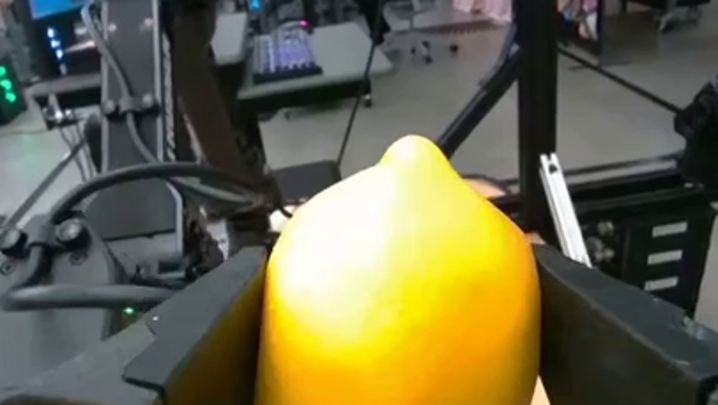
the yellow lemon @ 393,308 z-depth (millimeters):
81
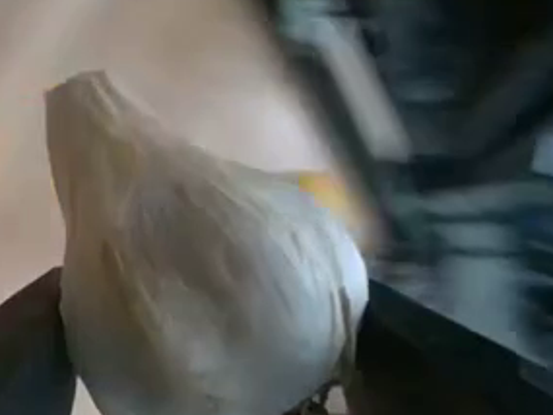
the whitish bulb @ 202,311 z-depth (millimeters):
85
